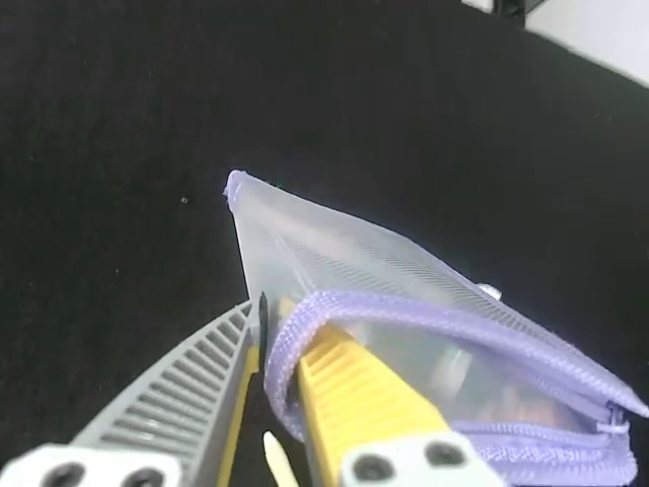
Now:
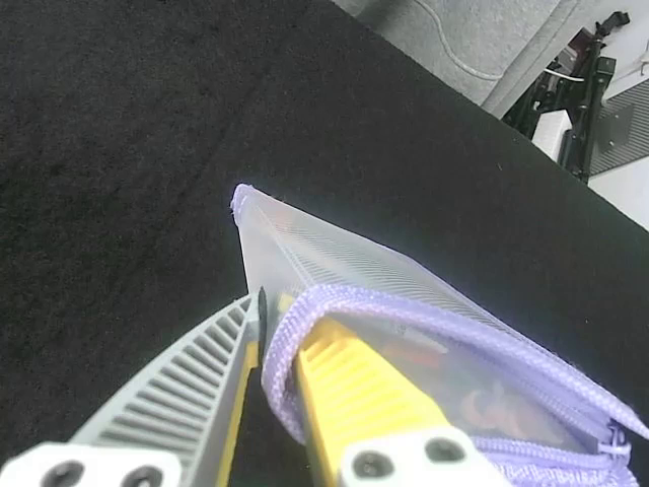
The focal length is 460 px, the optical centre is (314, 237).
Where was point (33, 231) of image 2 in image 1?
out of view
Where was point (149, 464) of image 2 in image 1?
on the gripper
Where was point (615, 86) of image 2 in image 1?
out of view
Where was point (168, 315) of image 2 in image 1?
[42, 248]
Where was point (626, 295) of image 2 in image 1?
[523, 108]
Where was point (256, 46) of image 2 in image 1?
out of view
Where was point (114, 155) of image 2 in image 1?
out of view
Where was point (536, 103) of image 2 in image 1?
out of view
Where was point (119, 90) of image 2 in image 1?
out of view
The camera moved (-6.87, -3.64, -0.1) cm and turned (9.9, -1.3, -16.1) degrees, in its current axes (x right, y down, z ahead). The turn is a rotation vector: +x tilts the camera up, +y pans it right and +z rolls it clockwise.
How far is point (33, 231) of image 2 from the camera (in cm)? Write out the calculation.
Same point in image 1: out of view, so can't triangulate
Estimated depth ≈ 26.1 cm
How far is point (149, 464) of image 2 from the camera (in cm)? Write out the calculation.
Same point in image 1: it moves with the camera, so can't triangulate
Estimated depth ≈ 7.0 cm
